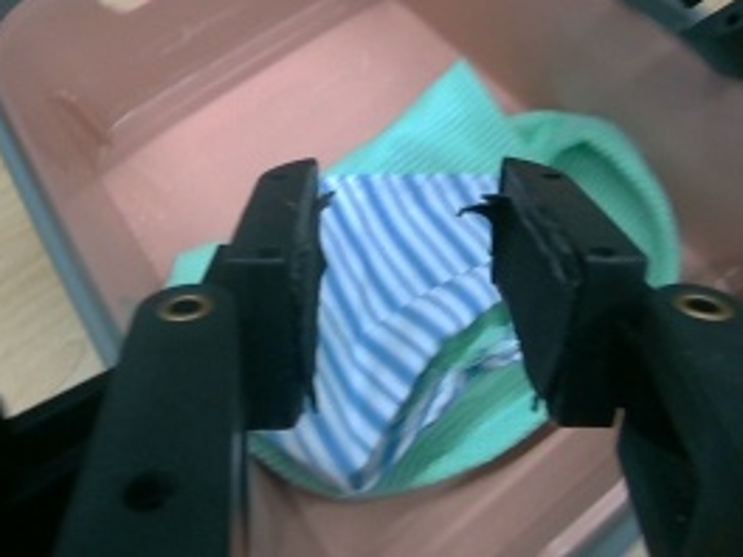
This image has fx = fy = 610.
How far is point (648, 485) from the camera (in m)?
0.074
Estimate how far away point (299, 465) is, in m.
0.182
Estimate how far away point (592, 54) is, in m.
0.226
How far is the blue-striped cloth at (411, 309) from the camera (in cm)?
22.0
